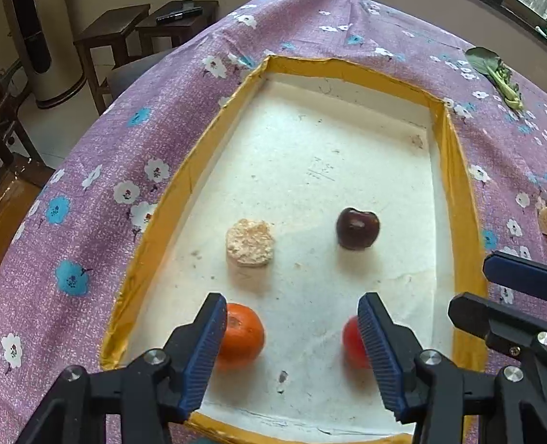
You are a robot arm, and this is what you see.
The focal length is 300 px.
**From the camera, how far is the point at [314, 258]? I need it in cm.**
about 19 cm

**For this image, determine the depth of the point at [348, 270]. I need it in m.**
about 0.19 m

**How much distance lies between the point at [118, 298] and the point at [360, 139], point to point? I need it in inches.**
about 9 in

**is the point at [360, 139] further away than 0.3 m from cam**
no

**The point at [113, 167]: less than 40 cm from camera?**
yes

